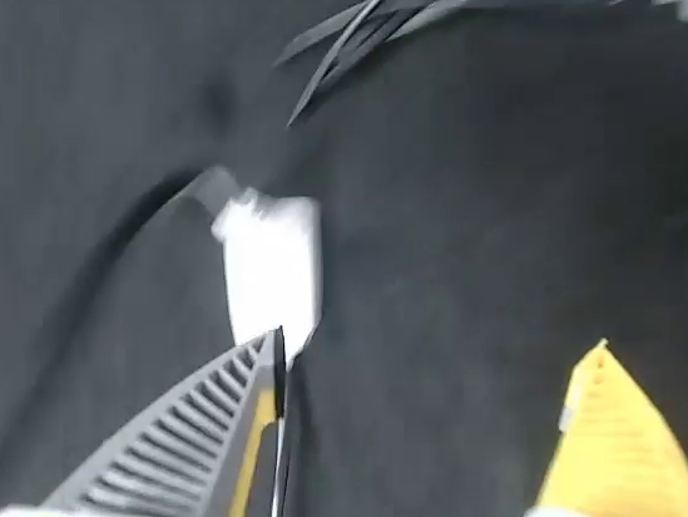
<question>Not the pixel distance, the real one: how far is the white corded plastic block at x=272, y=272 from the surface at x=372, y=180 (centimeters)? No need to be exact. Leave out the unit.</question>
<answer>5</answer>
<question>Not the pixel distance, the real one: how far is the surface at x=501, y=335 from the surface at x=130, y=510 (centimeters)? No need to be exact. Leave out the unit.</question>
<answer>16</answer>
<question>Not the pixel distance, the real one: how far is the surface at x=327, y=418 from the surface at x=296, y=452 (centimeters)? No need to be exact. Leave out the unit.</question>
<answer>2</answer>
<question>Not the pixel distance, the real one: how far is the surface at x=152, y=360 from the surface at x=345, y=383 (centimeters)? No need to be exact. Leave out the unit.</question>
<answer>9</answer>
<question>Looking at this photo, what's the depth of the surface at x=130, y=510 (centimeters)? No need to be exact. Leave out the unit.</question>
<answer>8</answer>
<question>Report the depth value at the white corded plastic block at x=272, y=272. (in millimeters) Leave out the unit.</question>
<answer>229</answer>
